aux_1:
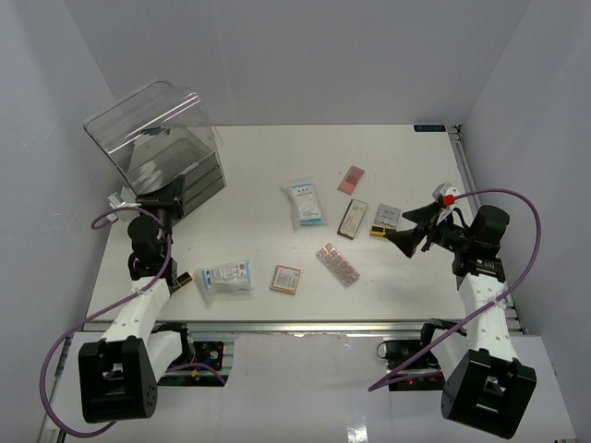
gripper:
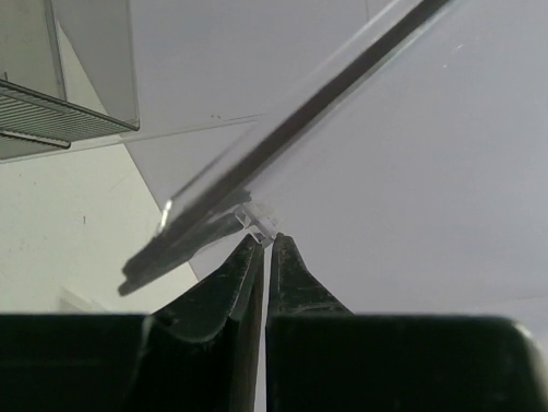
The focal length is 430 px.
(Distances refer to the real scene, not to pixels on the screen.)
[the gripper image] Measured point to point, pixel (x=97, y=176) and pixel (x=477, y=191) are 594 millimeters apart.
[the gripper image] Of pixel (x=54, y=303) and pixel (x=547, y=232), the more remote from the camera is pixel (x=547, y=232).
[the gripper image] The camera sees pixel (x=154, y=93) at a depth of 571 millimeters.
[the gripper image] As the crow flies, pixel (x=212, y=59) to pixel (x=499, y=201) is 539 millimeters.
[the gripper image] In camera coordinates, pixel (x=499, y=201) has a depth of 733 millimeters.
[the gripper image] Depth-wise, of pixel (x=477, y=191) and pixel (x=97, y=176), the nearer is pixel (x=97, y=176).
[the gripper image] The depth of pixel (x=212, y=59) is 535 millimeters.
